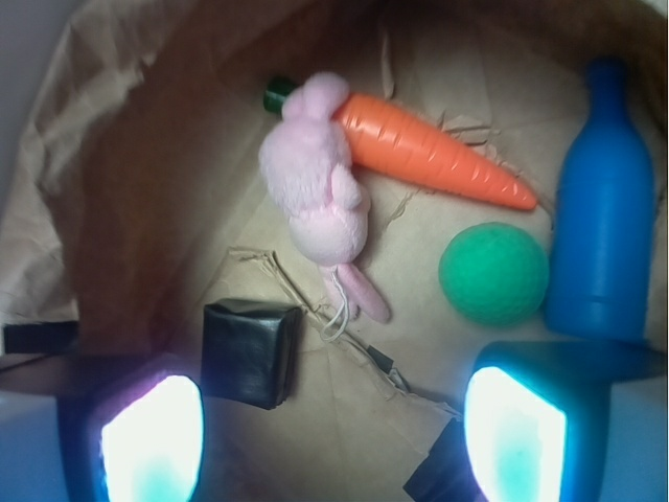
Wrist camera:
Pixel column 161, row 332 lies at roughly 20 centimetres from the camera.
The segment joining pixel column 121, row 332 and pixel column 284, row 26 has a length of 16 centimetres.
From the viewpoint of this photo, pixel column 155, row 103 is 13 centimetres away.
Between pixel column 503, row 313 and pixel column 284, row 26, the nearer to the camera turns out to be pixel column 503, row 313.
